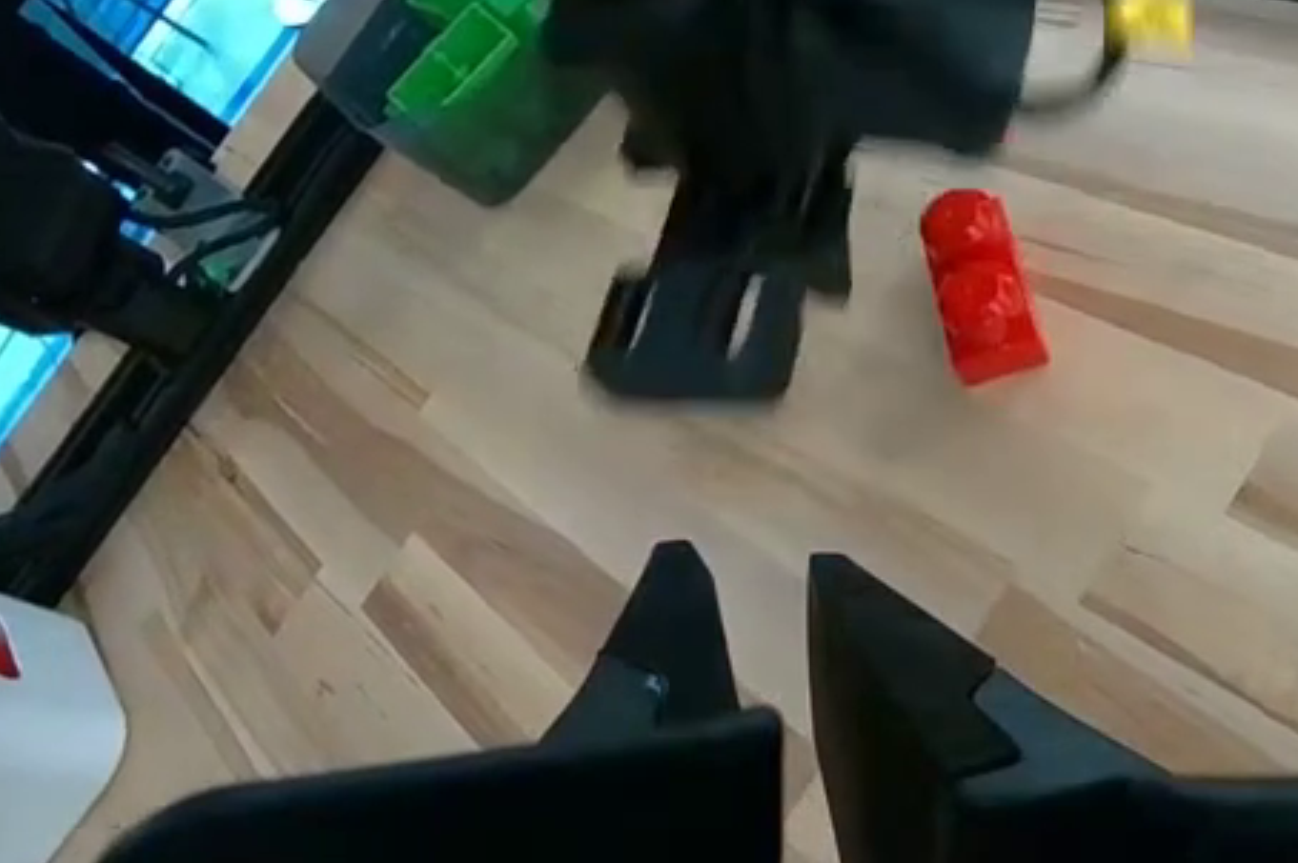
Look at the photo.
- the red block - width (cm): 3
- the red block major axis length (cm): 7
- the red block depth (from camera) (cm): 31
